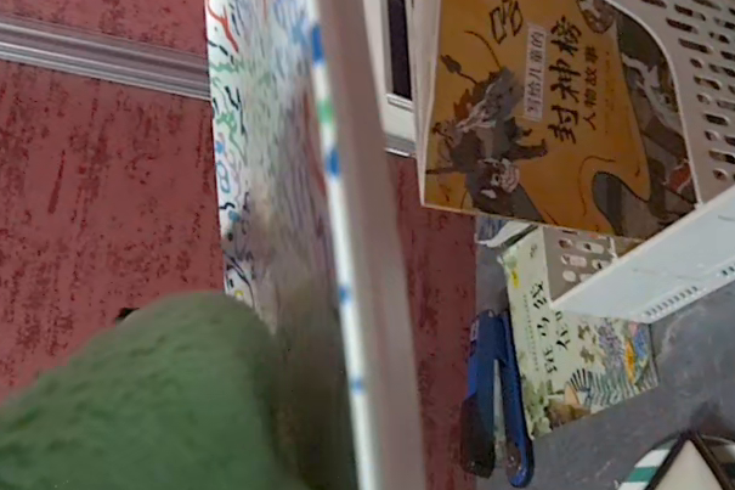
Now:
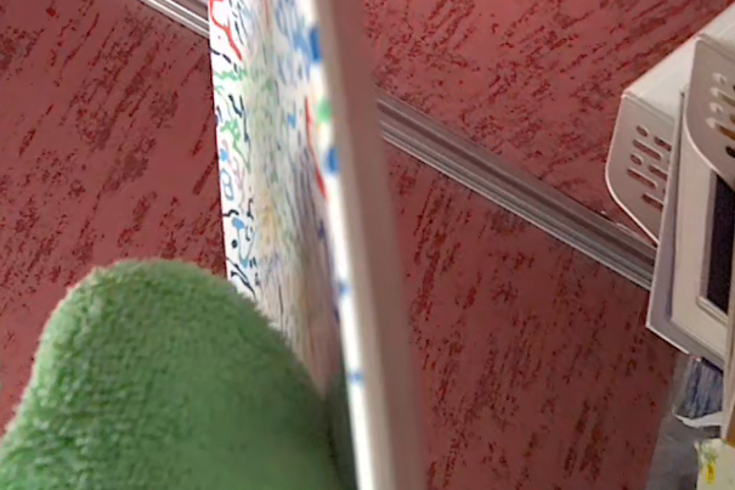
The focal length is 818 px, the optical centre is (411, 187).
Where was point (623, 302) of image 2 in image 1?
hidden
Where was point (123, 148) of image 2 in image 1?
out of view
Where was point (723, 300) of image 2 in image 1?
[407, 90]
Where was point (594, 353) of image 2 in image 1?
[403, 218]
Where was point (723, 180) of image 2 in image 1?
out of view
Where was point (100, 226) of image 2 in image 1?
out of view
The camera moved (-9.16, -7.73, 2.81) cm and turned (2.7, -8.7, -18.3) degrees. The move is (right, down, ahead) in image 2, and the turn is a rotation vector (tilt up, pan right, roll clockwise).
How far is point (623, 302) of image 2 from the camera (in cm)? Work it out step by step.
Match in image 1: hidden, so can't triangulate
Depth by eye ≈ 95.5 cm
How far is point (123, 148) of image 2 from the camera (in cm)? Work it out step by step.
Match in image 1: out of view, so can't triangulate
Depth by eye ≈ 80.5 cm
